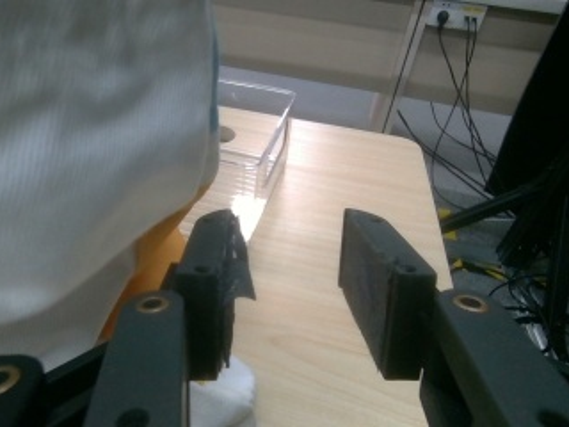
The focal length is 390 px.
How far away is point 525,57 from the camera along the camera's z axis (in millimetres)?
1405

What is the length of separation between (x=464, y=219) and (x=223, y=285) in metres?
1.353

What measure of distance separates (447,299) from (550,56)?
1255mm

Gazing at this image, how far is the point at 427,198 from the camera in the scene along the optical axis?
1.359ft

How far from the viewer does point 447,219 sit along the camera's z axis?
133.1cm

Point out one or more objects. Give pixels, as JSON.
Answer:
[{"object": "clear box", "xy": [258, 134]}]

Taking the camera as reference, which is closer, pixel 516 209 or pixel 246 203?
pixel 246 203

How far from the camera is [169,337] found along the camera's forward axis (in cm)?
6.0

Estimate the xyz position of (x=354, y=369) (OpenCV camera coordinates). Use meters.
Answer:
(0.044, 0.099, 0.251)

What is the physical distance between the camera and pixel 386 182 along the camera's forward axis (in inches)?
16.91

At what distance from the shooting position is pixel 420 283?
0.242 feet

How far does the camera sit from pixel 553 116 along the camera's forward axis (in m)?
1.131

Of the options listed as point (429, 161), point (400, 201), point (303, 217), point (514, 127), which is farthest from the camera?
point (429, 161)

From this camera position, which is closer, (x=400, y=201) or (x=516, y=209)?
(x=400, y=201)

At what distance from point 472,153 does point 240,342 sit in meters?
1.958

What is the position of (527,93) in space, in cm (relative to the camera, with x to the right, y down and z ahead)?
(67.4, -33.5, 113.5)

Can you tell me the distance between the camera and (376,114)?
1794mm

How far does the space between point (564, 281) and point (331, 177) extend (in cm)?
99.8
